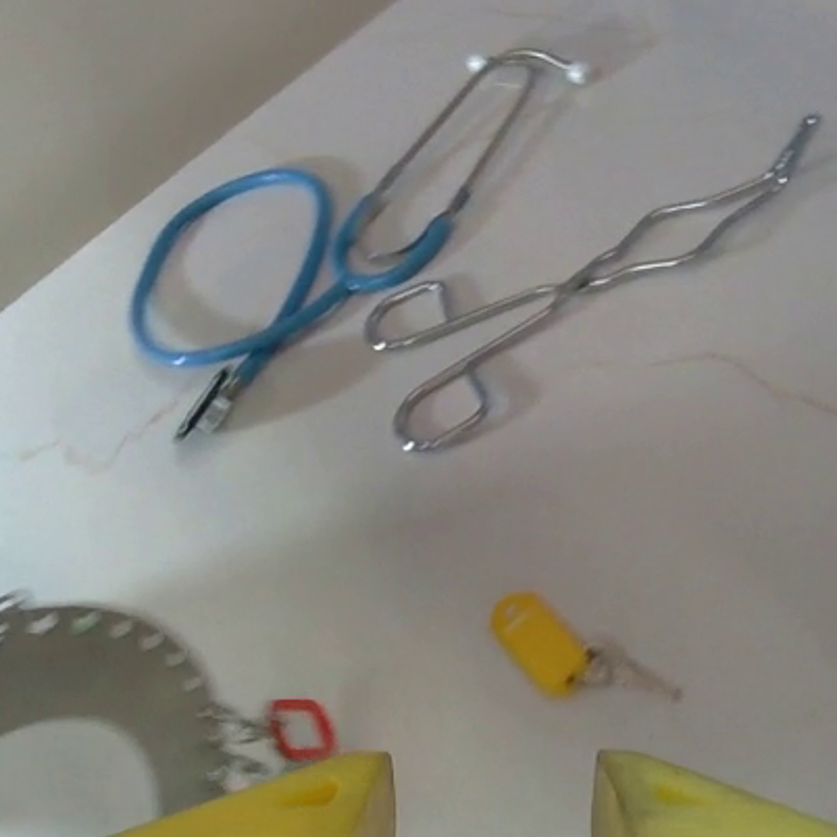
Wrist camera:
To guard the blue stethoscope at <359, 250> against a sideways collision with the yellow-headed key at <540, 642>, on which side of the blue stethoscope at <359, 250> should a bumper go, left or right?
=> right
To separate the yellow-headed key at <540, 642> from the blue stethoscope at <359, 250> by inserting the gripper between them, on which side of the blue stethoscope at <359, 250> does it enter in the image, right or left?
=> right
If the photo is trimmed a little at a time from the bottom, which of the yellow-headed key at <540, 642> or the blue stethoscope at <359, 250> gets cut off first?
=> the yellow-headed key
